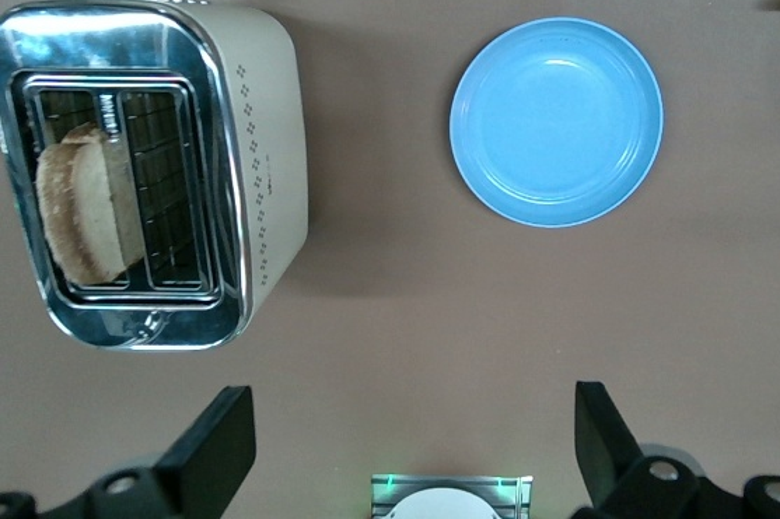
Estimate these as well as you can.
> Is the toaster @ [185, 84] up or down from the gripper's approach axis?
Up.
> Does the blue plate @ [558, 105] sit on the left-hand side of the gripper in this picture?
No.
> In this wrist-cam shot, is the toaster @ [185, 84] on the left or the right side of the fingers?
Left.
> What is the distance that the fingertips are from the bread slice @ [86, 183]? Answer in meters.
0.28 m.
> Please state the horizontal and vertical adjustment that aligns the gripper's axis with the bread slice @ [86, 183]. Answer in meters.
Left: 0.22 m / up: 0.05 m.
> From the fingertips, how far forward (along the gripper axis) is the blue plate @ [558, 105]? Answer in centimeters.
36 cm.
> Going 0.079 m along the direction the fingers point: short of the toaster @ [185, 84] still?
Yes.
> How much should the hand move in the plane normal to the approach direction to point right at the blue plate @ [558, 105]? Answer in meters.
Right: 0.11 m / up: 0.11 m.
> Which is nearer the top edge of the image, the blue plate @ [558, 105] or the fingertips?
The blue plate @ [558, 105].
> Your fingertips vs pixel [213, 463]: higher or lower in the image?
Higher.
